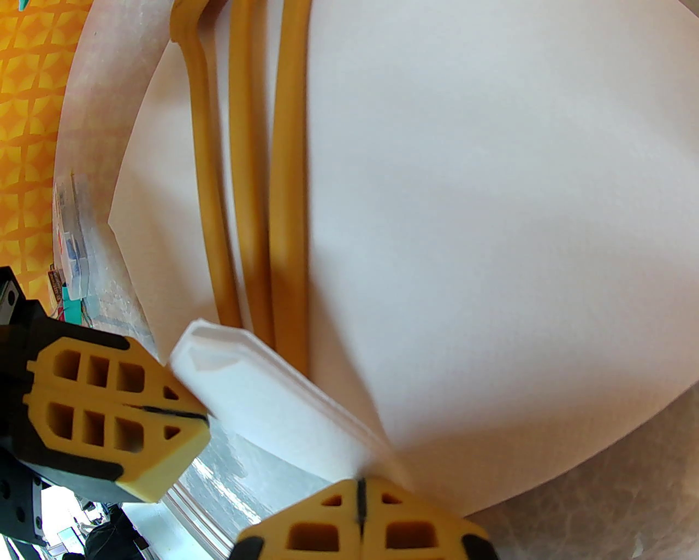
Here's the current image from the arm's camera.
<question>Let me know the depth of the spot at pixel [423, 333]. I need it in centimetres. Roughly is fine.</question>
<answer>7 centimetres.</answer>
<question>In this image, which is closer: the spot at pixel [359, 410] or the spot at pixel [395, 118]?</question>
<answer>The spot at pixel [395, 118].</answer>
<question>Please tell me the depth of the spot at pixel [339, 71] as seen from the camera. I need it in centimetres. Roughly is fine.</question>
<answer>7 centimetres.</answer>
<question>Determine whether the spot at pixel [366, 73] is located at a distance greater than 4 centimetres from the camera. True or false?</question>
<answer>True.</answer>
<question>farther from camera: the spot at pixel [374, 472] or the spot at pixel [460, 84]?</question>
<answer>The spot at pixel [374, 472].</answer>
